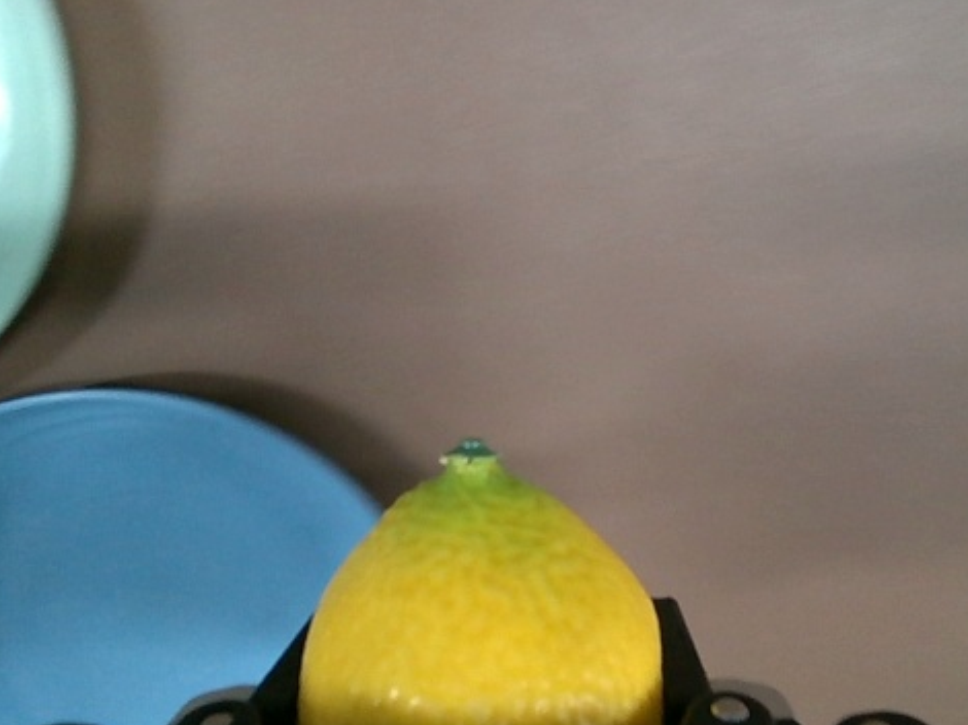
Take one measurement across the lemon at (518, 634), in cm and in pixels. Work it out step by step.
Physical size ≈ 5.1 cm
Edges: (309, 634), (658, 634)
Size in the image = 658 − 309 = 349 px
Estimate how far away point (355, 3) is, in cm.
23.2
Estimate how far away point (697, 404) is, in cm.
26.9
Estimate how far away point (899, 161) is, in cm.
25.5
